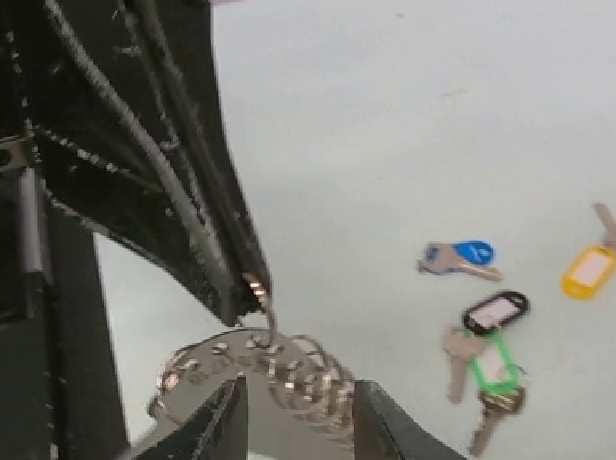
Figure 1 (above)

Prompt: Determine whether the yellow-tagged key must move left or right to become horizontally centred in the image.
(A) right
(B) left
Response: B

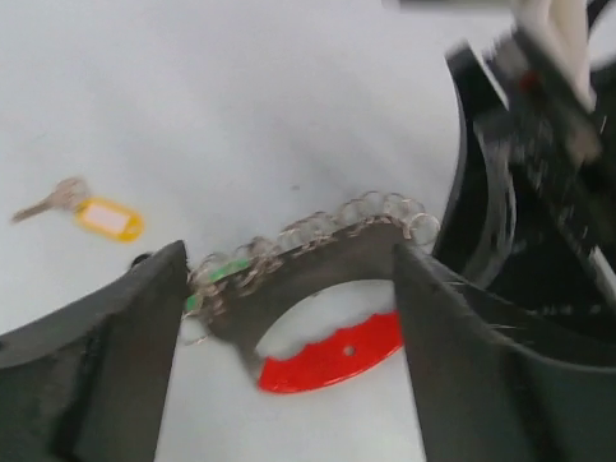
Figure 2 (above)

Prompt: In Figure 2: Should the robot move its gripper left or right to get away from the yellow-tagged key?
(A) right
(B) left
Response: A

